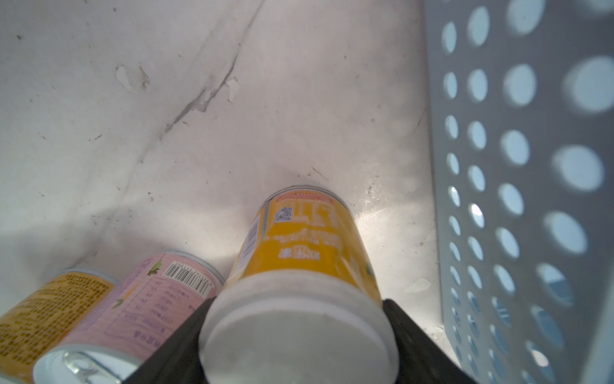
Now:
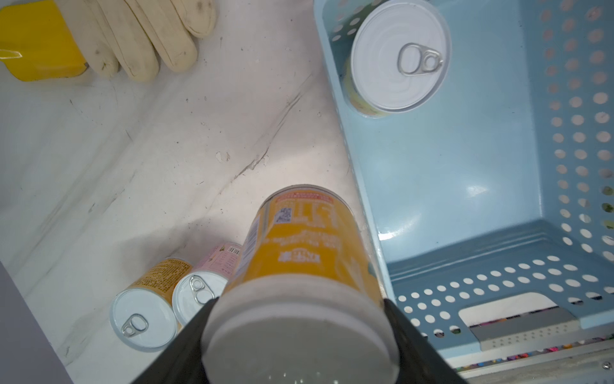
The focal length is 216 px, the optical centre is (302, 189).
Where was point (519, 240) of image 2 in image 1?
out of view
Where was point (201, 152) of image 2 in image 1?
[81, 67]
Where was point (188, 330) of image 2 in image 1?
on the gripper
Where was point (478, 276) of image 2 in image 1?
out of view
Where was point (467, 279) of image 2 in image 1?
out of view
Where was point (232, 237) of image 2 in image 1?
[179, 243]
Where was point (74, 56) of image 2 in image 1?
out of view
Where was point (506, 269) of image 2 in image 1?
out of view
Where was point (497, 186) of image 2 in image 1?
out of view
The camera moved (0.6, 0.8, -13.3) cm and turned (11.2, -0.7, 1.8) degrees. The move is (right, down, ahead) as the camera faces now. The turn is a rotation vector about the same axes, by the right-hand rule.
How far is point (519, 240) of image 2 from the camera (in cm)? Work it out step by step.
Same point in image 1: out of view, so can't triangulate
Estimated depth ≈ 25.0 cm
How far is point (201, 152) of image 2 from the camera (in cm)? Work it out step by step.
Same point in image 1: (81, 67)
Lens distortion: small, but non-square pixels can throw off triangulation
Estimated depth ≈ 25.2 cm
